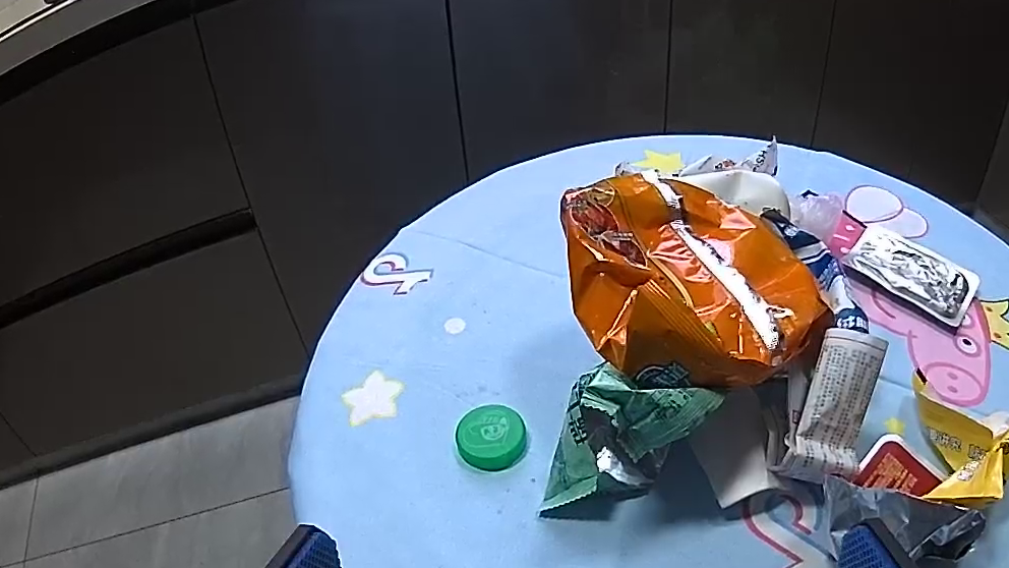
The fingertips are 13.9 centimeters off the work surface.
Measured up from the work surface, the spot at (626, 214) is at 7.8 centimeters.
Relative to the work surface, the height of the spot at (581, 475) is 1.7 centimeters.
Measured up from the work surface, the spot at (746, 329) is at 6.9 centimeters.
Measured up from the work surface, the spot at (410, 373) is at 0.0 centimeters.
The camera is 25.6 centimeters above the work surface.
